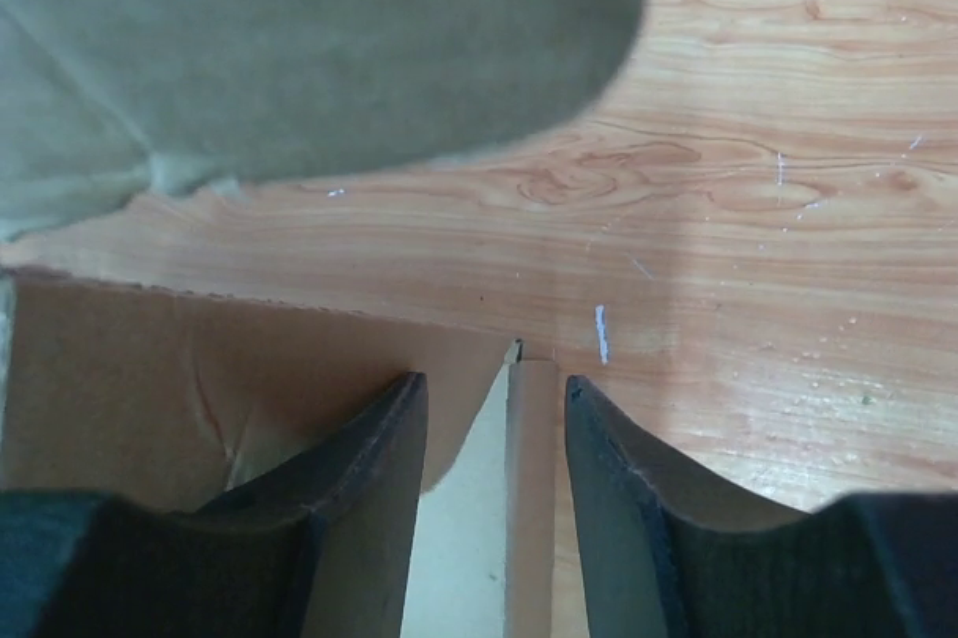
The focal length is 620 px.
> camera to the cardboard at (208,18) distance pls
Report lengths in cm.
31.3
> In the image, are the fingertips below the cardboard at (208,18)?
yes
